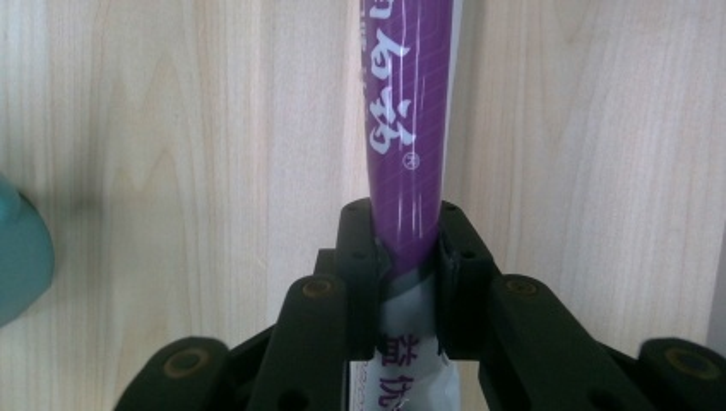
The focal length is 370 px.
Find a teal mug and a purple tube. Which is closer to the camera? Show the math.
Teal mug: at (26, 245), depth ≈ 15.9 cm
Purple tube: at (406, 24), depth ≈ 7.0 cm
Depths: 7.0 < 15.9
Closer: purple tube
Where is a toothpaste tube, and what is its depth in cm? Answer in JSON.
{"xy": [406, 381], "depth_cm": 8.7}
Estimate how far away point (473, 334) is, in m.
0.080
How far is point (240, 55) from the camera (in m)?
0.158
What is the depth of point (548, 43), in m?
0.148
